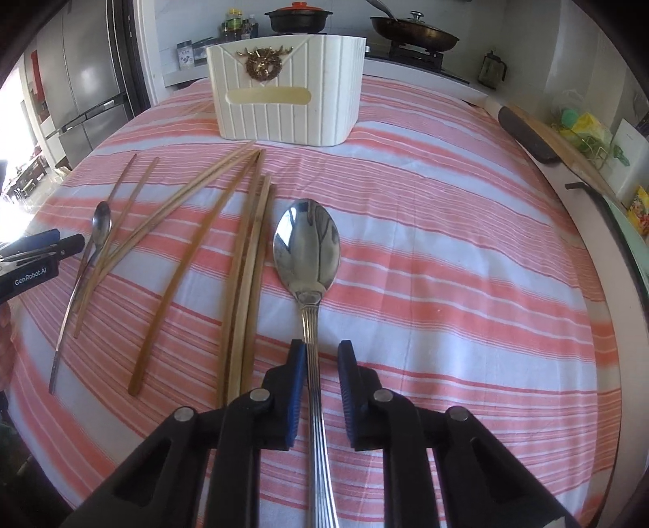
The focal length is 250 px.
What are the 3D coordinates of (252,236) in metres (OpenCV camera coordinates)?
(-0.046, -0.030, 0.164)

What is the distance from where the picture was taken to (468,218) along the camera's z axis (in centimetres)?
18.7

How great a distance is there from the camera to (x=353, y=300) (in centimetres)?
14.3

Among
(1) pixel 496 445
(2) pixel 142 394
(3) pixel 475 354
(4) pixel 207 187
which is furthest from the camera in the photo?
(4) pixel 207 187

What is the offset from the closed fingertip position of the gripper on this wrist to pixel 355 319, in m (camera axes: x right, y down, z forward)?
(0.018, -0.015, 0.008)

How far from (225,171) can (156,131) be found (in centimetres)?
24.3

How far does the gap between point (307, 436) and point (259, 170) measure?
20.9 cm

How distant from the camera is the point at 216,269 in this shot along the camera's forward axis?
0.151 m

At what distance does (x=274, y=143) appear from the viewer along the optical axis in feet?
0.787

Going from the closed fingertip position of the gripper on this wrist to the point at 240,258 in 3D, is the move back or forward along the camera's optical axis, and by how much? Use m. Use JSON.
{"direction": "forward", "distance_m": 0.026}

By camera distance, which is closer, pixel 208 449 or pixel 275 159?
pixel 208 449

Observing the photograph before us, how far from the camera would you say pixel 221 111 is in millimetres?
221

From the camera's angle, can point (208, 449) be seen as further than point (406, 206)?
No

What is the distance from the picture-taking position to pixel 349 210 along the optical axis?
18.4cm

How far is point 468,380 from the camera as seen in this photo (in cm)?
11.5

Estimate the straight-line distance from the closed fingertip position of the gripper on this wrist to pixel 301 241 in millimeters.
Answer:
65

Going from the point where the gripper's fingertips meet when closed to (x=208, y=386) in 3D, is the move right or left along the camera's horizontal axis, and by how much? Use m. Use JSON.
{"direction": "left", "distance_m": 0.059}

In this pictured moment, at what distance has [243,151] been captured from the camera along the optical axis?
228mm

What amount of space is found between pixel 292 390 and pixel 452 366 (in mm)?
93

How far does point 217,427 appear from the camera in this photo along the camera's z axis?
0.213 feet

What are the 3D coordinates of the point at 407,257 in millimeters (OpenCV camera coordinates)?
(59, -16, 161)

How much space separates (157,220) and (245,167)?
9.6cm

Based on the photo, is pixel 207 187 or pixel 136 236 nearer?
pixel 136 236

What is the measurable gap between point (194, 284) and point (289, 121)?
0.615 ft

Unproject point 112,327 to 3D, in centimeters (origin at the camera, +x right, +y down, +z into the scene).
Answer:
(-14.0, 3.1, 12.3)

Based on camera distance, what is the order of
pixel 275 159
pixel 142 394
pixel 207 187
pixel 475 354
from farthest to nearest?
pixel 275 159 → pixel 207 187 → pixel 475 354 → pixel 142 394

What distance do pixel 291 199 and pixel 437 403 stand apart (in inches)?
6.79
